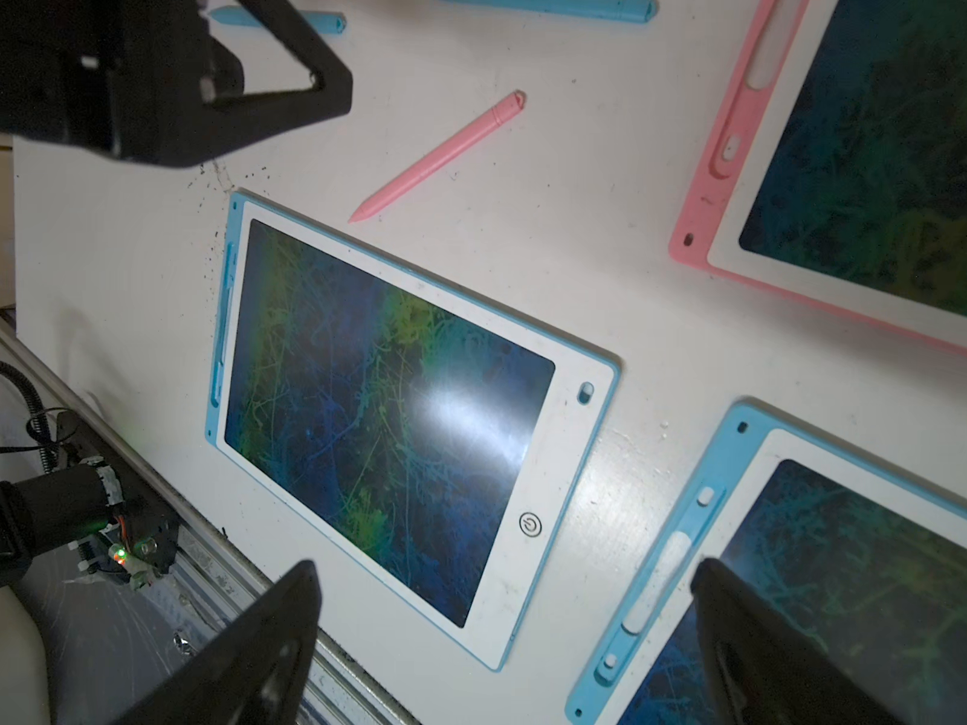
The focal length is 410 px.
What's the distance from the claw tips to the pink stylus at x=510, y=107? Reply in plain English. That's about 19.2 centimetres.
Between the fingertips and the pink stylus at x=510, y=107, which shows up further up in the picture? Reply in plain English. In the picture, the pink stylus at x=510, y=107 appears further up.
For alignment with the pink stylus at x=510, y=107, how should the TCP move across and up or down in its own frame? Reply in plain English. Go 0.5 centimetres right and 10.1 centimetres up.
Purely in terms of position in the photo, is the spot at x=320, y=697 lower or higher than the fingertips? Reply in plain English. The spot at x=320, y=697 is lower in the photo.
